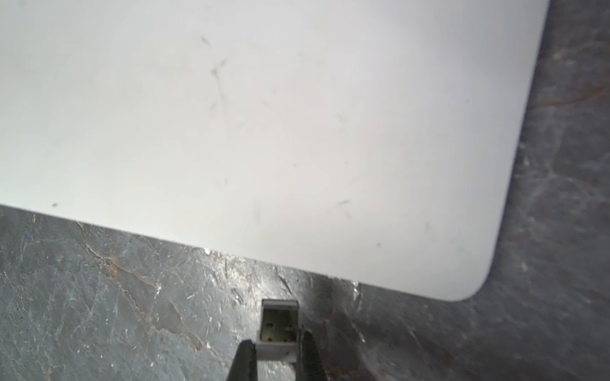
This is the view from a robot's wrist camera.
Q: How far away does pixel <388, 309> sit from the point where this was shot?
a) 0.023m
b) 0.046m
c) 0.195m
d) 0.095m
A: d
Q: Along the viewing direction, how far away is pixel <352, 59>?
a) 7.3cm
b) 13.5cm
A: a
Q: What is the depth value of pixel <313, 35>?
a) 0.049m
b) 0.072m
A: b
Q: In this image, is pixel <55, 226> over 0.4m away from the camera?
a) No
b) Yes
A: a
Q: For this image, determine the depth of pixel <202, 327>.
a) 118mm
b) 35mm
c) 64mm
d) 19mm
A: a
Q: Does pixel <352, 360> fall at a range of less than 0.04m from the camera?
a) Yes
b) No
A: b
